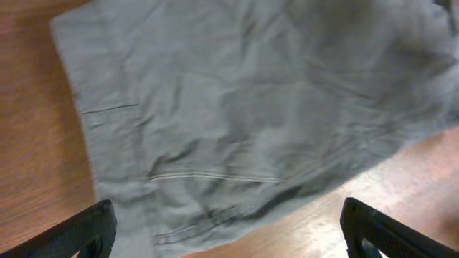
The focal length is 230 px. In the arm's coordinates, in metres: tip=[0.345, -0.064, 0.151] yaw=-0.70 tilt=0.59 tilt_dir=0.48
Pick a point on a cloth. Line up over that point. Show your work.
Cloth: at (249, 97)
Spot straight below the gripper: (194, 175)
Offset right in the picture: about 0.055 m
Offset up in the picture: about 0.079 m
Picture right, in the arm's axes = (cos(yaw), sin(yaw)) = (cos(-0.70), sin(-0.70)) = (0.765, -0.644)
Picture up, in the arm's axes = (-sin(yaw), cos(yaw)) = (0.644, 0.765)
Move = offset right * picture right + offset up * picture up = 0.055 * (0.765, -0.644) + 0.079 * (0.644, 0.765) = (0.093, 0.025) m
Target = tip + move = (0.345, -0.064) + (0.093, 0.025) = (0.438, -0.039) m
Distance to move = sqrt(0.093^2 + 0.025^2) = 0.096 m
Lined up to begin with (within 0.02 m)? 0.096 >= 0.02, so no
